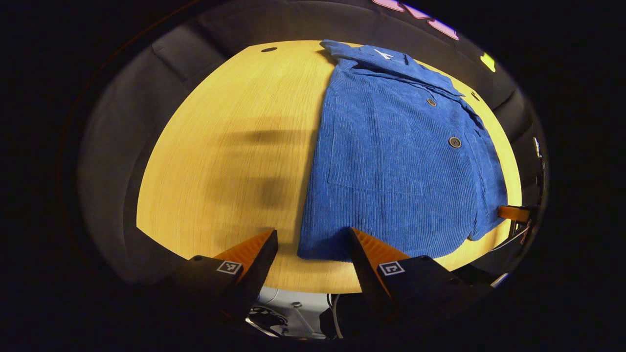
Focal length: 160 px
Q1. Roughly how far is point (355, 239) from point (329, 188) in the actual scene?
A1. 5.9 cm

Q2. From the camera's viewpoint, is point (316, 120) closer in than point (355, 239)?
A2. no

Q3. From this vantage point, how far off is point (373, 261)?
A3. 8.0 cm

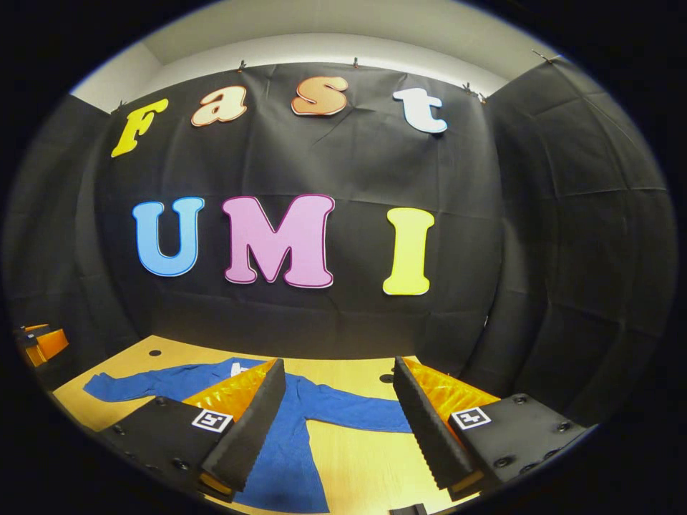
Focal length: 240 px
Q4. Roughly how far is point (154, 365) from point (304, 423) in the actual scene?
A4. 57.0 cm

Q5. From the camera's viewpoint, is point (154, 365) closer in than point (370, 420)?
A5. no

Q6. From this vantage point, how far off is point (442, 277)?
A6. 74.9 cm

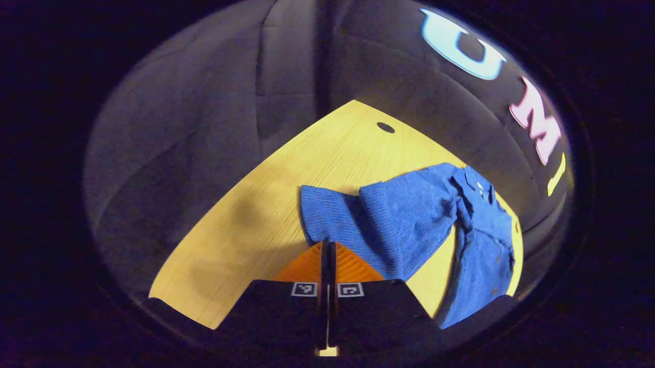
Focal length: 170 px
Q7. Roughly how far is point (296, 106) from the yellow wooden table at pixel (286, 174) in the actual scene?
A7. 45.9 cm

Q8. From the camera's viewpoint, is point (296, 106) closer in than the yellow wooden table at pixel (286, 174)?
A8. no

Q9. From this vantage point, how far off is point (275, 272)?
A9. 13.4 cm

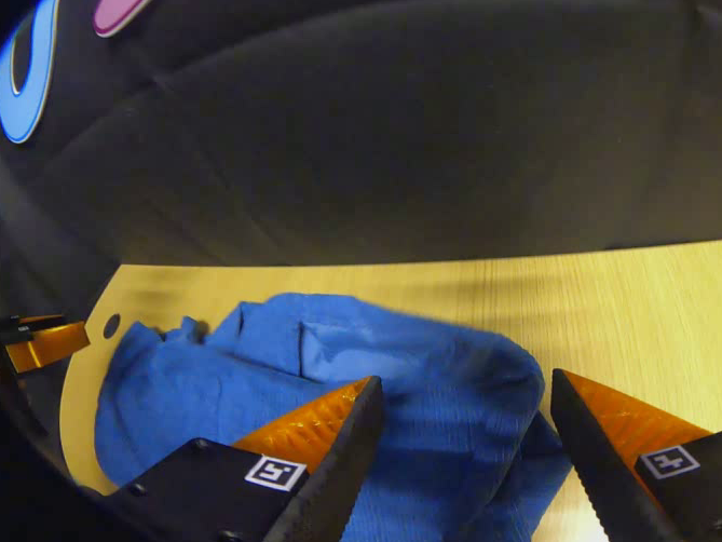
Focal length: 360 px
Q10. Roughly how far is point (350, 95) from the garment at pixel (307, 348) in the actual scene?
A10. 20.7 cm

Q11. From the camera's viewpoint, is point (340, 18) closer in than point (637, 263)?
A11. yes

Q12. From this vantage point, how far off is the garment at pixel (307, 348)?
A12. 27.1 cm

